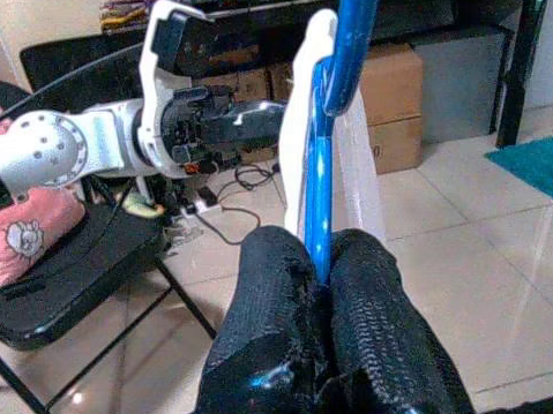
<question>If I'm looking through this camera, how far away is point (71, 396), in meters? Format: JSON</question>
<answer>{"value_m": 1.128}</answer>
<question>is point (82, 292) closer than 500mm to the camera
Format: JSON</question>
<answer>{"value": false}</answer>
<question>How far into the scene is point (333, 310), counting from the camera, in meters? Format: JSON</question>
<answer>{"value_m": 0.075}</answer>
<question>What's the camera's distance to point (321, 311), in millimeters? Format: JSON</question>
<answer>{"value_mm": 74}</answer>
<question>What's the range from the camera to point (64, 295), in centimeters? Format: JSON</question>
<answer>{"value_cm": 86.8}</answer>
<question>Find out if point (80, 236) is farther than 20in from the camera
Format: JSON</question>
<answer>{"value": true}</answer>
